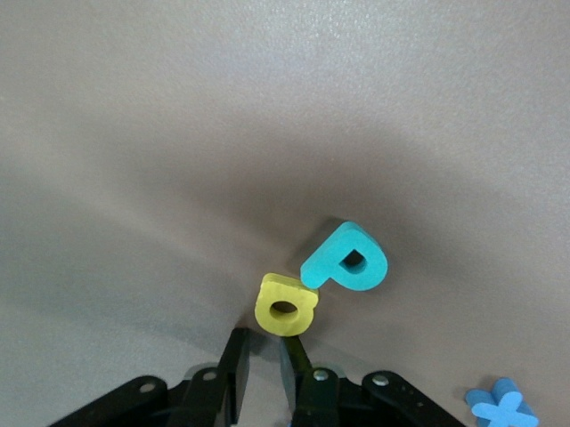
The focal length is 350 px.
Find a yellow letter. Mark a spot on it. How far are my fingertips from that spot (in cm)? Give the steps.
Where the fingertips would meet: pixel (266, 347), depth ~ 16.4 cm
Yellow letter: pixel (280, 288), depth ~ 13.4 cm
Forward = object depth - fingertip depth = 13.4 - 16.4 = -3.0 cm
Right of the fingertips ~ 0.7 cm
Down from the fingertips ~ -3.5 cm
Straight-line distance = sqrt(forward**2 + right**2 + down**2) = sqrt((-3.0)**2 + 0.7**2 + (-3.5)**2) = 4.7 cm
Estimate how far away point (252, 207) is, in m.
0.131
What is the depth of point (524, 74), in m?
0.110
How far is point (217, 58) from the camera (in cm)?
11.4
